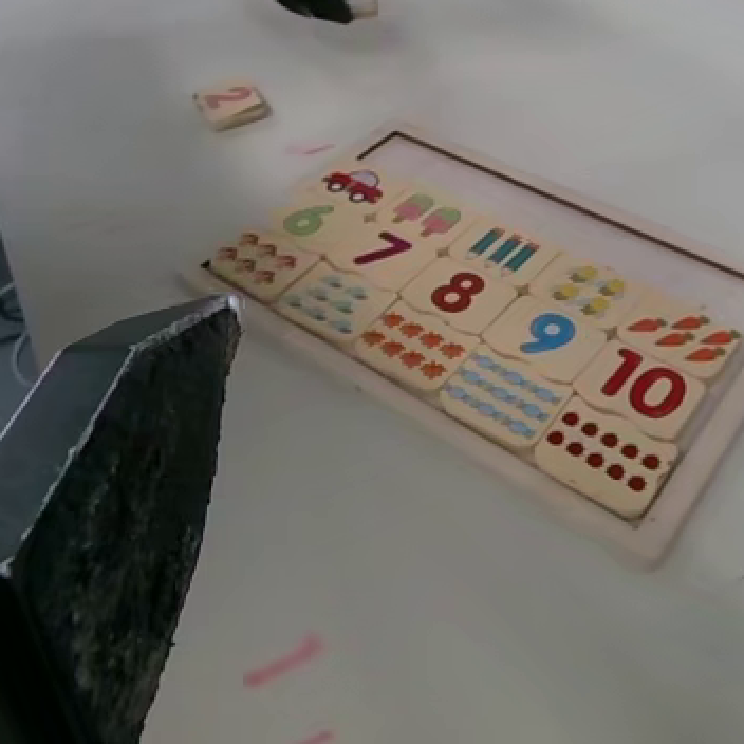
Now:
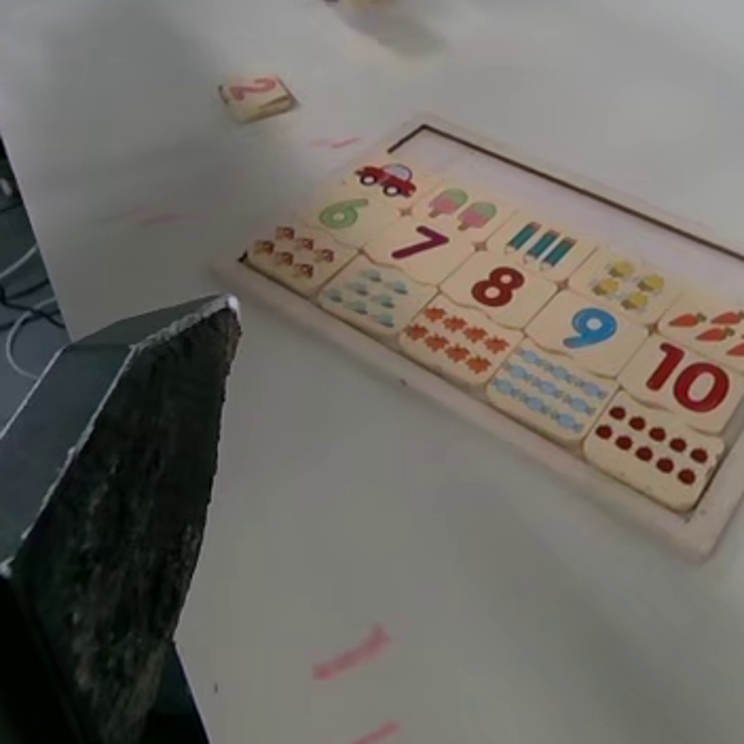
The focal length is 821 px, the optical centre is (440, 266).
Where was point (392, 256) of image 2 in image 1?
[353, 262]
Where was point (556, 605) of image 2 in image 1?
[497, 614]
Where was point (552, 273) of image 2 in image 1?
[513, 278]
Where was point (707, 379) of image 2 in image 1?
[663, 384]
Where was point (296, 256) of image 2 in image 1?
[259, 263]
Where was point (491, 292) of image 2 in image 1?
[450, 298]
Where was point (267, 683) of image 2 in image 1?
[200, 691]
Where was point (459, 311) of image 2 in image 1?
[417, 317]
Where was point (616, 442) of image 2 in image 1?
[567, 448]
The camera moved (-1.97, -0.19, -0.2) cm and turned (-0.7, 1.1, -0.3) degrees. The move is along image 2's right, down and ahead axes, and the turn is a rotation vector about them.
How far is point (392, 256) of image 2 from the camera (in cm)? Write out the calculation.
In image 1: (353, 262)
Lens distortion: small
With the camera's turn undone = (353, 262) rotated by (0.7, -1.1, 0.3) degrees = (337, 251)
Disparity in x = 337 - 392 = -55 px
Pixels from centre = 337 - 440 = -103 px
Depth = (focal length * move right - pixels from centre * move ahead) / disparity = (821 * (-1.97) - (-103) * (-0.2)) / (-55) = (-1617.37 - 20.6) / (-55) = -1637.97 / (-55) = 29.8 cm
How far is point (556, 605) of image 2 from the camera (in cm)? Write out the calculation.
In image 1: (497, 614)
Lens distortion: small
With the camera's turn undone = (497, 614) rotated by (0.7, -1.1, 0.3) degrees = (479, 602)
Disparity in x = 479 - 556 = -77 px
Pixels from centre = 479 - 440 = 39 px
Depth = (focal length * move right - pixels from centre * move ahead) / disparity = (821 * (-1.97) - 39 * (-0.2)) / (-77) = (-1617.37 - (-7.8)) / (-77) = -1609.57 / (-77) = 20.9 cm
